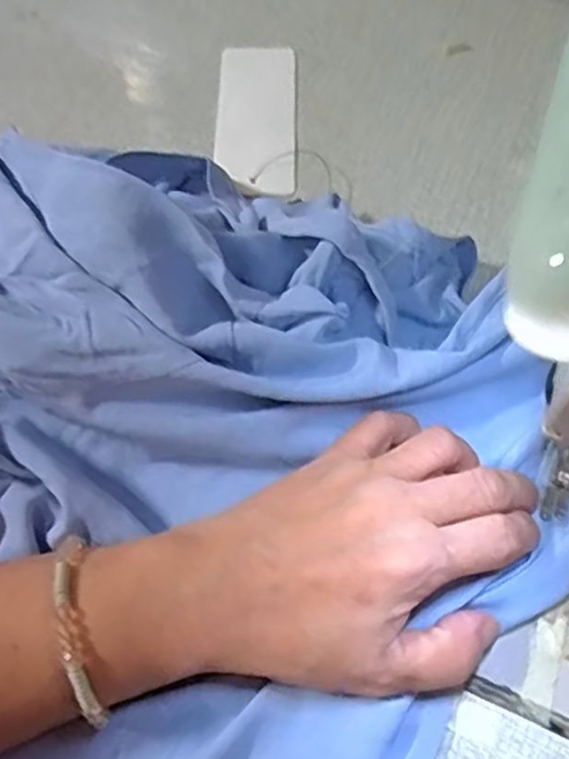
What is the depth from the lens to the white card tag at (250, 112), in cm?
41.9
